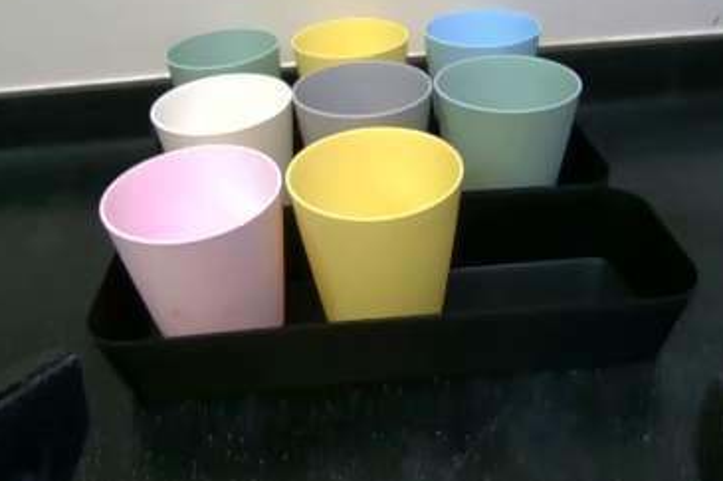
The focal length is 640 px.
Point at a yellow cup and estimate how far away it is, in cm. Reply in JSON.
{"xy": [377, 175], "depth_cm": 30.3}
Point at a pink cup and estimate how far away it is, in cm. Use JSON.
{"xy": [193, 210], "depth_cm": 30.2}
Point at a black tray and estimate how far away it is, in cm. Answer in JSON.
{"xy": [575, 272], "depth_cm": 33.4}
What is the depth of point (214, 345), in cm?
26.3
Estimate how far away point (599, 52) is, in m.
0.470
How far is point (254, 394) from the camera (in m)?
0.286
